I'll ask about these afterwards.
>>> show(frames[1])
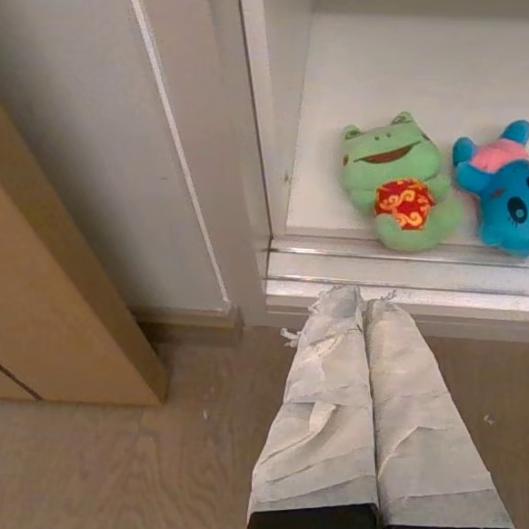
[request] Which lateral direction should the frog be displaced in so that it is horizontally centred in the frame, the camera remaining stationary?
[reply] left
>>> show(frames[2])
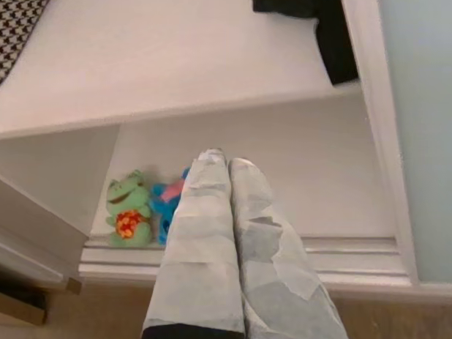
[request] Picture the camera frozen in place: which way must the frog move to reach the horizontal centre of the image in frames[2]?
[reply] right
